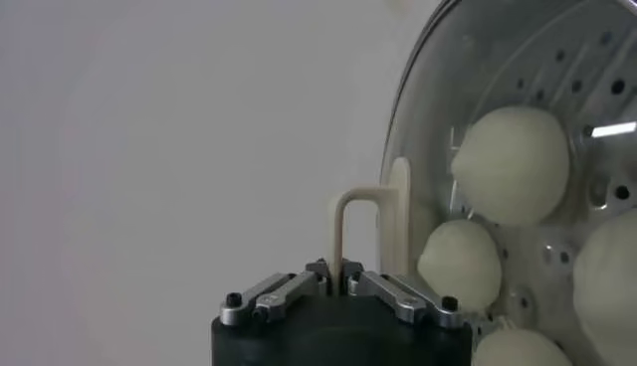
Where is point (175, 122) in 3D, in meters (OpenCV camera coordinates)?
(-0.216, -0.099, 0.495)

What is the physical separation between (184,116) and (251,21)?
179 mm

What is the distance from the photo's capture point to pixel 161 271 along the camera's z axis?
497 millimetres

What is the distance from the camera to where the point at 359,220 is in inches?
20.78

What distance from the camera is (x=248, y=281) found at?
511 millimetres

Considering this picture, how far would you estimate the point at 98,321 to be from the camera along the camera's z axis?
1.604 feet

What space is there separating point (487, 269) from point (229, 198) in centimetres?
36.4

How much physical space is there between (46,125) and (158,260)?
0.837ft

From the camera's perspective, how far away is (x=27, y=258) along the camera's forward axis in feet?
1.567

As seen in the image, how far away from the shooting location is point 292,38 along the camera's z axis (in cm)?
50.8

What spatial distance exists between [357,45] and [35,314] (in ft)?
2.071

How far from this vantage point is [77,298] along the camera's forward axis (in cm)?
48.5

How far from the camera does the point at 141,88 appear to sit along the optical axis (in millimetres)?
489

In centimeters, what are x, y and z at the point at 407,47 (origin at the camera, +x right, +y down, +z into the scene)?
(14.1, -22.4, 52.3)

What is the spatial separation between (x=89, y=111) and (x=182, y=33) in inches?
7.13

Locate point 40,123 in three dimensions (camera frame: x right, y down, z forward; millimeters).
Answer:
(-407, -94, 475)

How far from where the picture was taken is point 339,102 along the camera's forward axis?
51.7cm

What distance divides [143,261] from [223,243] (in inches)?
4.79
